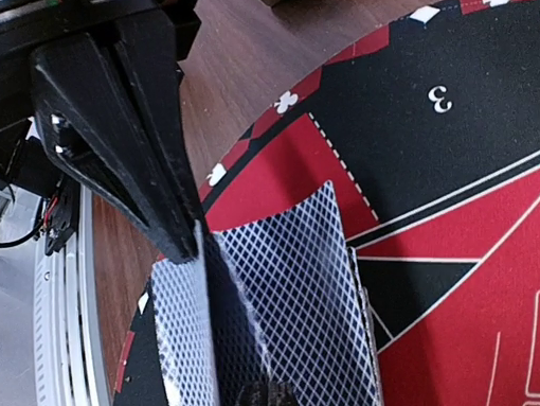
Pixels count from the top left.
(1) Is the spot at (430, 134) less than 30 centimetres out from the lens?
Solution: yes
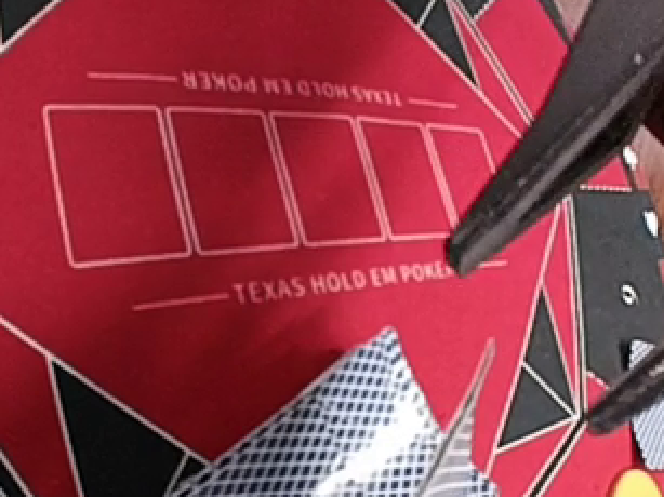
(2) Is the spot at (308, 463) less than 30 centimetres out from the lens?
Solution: yes
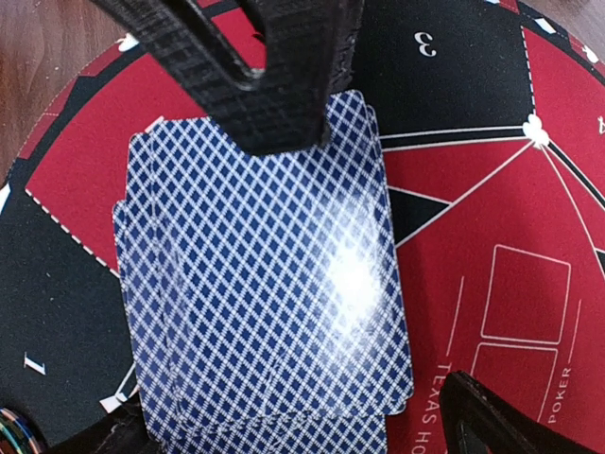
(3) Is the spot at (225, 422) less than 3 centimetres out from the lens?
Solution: no
